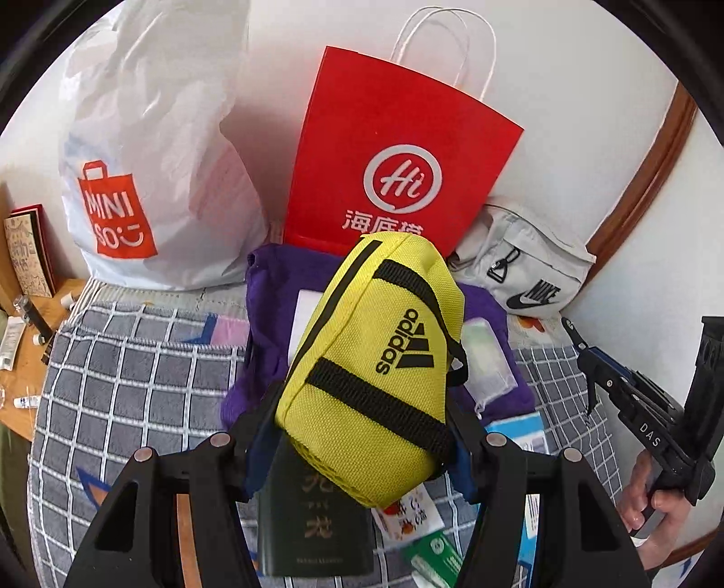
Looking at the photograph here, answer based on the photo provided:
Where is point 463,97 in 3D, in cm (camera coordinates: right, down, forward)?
(10.2, -21.0, 19.2)

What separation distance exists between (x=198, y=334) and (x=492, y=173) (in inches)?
14.57

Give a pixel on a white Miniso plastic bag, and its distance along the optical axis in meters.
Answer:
(150,158), 0.132 meters

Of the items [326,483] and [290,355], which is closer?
[326,483]

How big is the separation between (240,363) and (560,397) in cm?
49.7

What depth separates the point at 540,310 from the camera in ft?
1.47

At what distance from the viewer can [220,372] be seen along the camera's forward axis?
243mm

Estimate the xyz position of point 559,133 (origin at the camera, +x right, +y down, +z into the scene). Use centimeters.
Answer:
(35.6, -32.0, 31.3)

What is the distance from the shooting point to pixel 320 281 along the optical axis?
340mm

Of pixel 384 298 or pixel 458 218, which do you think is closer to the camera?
pixel 384 298

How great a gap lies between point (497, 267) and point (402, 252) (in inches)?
13.57

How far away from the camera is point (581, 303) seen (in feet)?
1.91

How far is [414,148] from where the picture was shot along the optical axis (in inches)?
9.38

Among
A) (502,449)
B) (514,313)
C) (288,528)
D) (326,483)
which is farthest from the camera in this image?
(514,313)

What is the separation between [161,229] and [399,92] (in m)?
0.24

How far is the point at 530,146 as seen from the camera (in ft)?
1.12

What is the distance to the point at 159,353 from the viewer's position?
0.23m

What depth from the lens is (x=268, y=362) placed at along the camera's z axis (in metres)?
0.26
